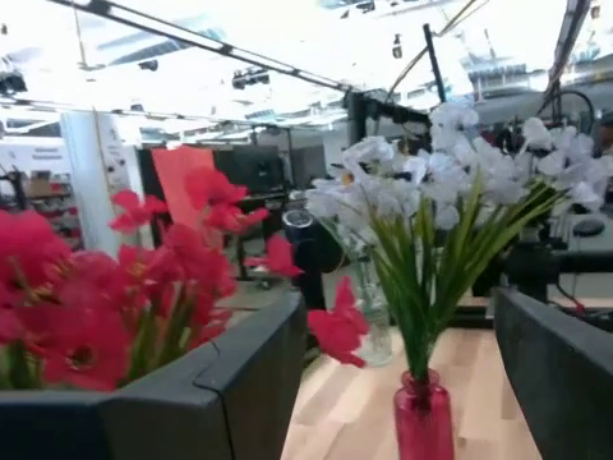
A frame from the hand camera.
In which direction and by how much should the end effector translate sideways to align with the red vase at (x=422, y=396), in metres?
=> Right by 0.040m
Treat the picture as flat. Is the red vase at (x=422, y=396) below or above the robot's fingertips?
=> Below
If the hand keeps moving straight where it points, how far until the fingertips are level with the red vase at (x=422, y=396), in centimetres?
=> 19.8cm
